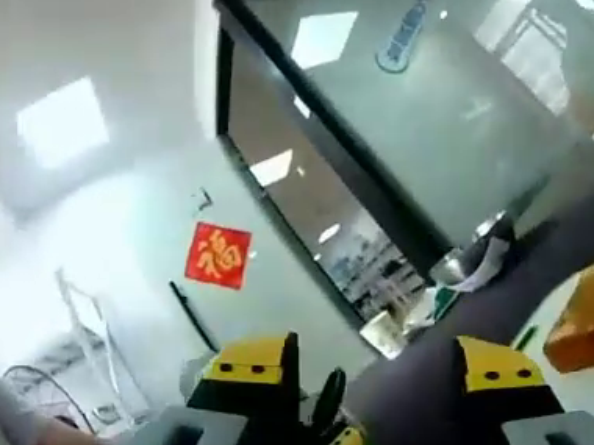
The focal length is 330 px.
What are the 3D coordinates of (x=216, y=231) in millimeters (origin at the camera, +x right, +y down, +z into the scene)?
(-466, 61, 1867)

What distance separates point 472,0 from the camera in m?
0.472

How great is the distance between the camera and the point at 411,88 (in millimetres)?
726

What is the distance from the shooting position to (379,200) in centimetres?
97.0

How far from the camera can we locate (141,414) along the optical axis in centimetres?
139.0

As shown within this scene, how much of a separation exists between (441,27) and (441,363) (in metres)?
0.651

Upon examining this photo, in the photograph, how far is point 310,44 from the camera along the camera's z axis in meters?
0.965

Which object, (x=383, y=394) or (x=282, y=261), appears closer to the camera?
(x=383, y=394)

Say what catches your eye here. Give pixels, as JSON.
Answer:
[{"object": "lid", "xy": [329, 398]}]

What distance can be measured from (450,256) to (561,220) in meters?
0.228

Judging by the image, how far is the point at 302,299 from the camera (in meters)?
1.767

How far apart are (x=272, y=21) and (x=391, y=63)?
1.951 feet

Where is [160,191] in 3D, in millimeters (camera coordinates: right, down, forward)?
(-863, -166, 1936)

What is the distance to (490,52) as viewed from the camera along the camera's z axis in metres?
0.507

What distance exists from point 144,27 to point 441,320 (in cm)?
170.8

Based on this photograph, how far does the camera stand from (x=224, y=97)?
185.7 centimetres

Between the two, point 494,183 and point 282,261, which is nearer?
point 494,183
